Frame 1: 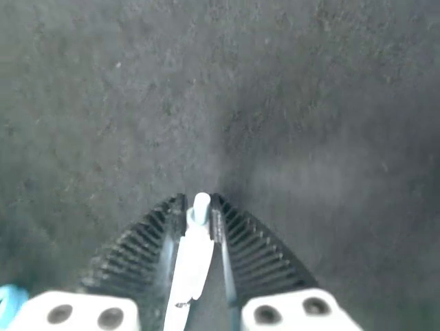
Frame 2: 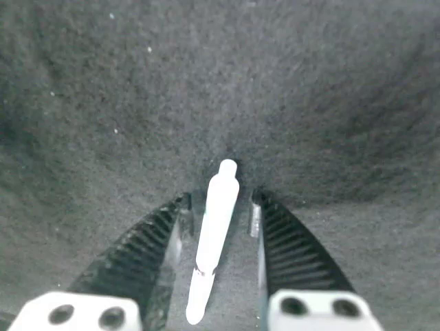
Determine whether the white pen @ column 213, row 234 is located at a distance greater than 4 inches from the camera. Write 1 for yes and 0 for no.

1

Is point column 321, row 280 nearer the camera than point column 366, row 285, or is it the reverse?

point column 321, row 280

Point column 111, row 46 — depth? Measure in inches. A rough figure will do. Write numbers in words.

four inches

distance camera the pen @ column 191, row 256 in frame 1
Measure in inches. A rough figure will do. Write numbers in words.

five inches

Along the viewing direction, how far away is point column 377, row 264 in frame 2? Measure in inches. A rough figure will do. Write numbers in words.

five inches

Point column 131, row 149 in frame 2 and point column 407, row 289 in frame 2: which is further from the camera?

point column 407, row 289 in frame 2

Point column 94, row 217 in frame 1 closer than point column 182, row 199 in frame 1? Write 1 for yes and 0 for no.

0

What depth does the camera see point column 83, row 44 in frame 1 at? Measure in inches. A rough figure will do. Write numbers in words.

five inches

